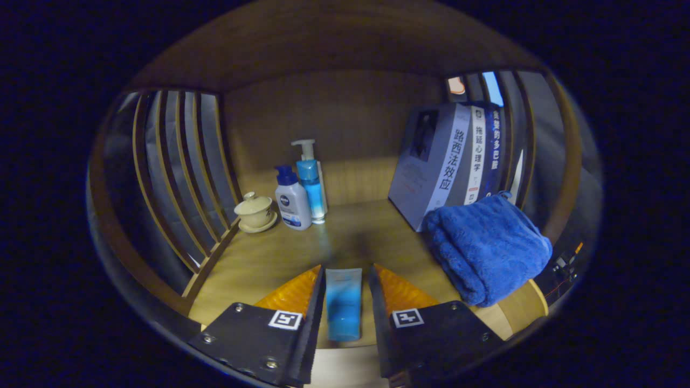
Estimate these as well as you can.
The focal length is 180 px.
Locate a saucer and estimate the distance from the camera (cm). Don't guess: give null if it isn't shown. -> (258,229), 30.9 centimeters
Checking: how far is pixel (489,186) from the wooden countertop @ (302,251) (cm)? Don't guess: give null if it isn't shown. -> 35.2 centimeters
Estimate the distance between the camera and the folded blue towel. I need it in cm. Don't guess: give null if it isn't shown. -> 14.6 centimeters
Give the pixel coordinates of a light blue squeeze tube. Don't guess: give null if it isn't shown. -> (344,302)
